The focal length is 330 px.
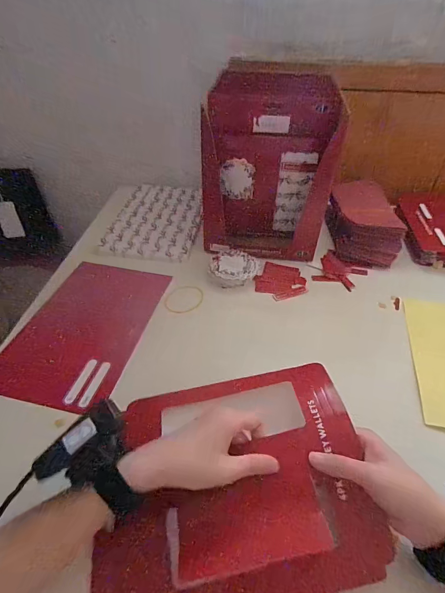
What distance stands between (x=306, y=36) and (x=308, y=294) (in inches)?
19.02

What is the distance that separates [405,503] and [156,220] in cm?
59.5

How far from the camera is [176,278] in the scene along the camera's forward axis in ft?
1.820

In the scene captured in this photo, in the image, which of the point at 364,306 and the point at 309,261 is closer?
the point at 364,306

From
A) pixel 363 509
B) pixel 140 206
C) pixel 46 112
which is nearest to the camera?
pixel 363 509

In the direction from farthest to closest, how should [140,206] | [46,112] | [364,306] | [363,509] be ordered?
[140,206], [46,112], [364,306], [363,509]

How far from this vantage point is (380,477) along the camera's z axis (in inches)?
10.81

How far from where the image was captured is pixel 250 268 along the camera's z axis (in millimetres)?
536

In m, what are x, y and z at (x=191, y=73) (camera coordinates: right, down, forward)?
(-0.062, -0.453, 0.673)

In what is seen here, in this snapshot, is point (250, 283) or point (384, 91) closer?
point (250, 283)

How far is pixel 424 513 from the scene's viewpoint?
0.258 meters

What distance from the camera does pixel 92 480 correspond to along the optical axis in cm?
25.9

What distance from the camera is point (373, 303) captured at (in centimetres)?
51.4

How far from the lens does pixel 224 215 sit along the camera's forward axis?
22.94 inches

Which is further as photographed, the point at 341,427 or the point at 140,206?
the point at 140,206

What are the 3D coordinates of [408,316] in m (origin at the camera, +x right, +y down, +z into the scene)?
(0.286, 0.031, 0.494)

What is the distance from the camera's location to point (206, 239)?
59.3cm

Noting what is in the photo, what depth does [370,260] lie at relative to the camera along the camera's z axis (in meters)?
0.582

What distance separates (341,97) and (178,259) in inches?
17.25

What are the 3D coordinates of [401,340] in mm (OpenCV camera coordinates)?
(256, 63, 458)

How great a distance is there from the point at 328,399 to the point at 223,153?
0.412 m

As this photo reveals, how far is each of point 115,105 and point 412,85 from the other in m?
0.574

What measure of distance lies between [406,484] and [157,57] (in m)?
0.777
